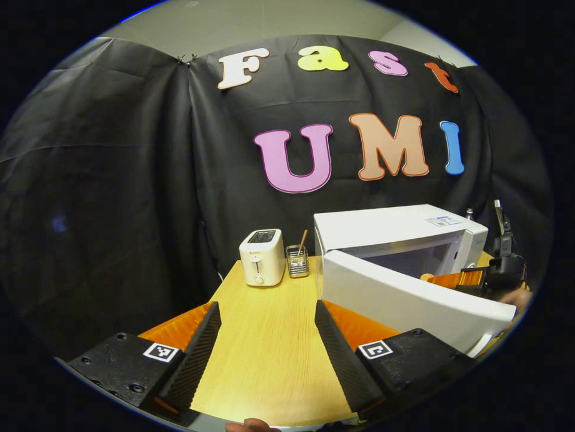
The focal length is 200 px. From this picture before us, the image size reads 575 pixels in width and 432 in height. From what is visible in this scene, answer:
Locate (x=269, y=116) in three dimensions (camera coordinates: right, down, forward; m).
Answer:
(-0.063, -0.453, 0.674)

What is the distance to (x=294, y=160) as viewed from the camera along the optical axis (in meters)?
0.70

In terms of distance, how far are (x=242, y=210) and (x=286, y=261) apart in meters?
0.29

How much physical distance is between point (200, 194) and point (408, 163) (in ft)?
2.87

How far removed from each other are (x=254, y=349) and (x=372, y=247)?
1.101 ft

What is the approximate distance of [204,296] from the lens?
733mm

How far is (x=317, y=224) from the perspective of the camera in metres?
0.43

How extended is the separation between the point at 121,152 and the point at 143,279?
1.463ft

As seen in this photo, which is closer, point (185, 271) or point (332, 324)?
point (332, 324)

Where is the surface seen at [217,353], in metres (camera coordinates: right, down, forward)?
(-0.140, 0.334, 0.289)

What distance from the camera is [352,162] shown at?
672mm

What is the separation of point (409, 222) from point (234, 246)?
683 millimetres

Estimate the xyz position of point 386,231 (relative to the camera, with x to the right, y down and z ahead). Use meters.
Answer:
(0.192, 0.033, 0.333)

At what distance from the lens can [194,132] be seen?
68.2 centimetres

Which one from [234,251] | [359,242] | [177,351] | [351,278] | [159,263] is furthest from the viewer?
[234,251]

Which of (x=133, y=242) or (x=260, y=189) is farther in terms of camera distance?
(x=260, y=189)

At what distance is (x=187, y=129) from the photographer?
0.66 m

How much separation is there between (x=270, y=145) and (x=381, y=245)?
0.59 m

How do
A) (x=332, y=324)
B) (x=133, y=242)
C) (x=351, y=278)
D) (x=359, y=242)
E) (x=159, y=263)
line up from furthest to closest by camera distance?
1. (x=159, y=263)
2. (x=133, y=242)
3. (x=359, y=242)
4. (x=351, y=278)
5. (x=332, y=324)

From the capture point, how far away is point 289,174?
71.6 cm

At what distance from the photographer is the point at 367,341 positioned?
8.3 cm

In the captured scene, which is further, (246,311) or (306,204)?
(306,204)

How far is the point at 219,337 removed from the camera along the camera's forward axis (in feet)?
1.12
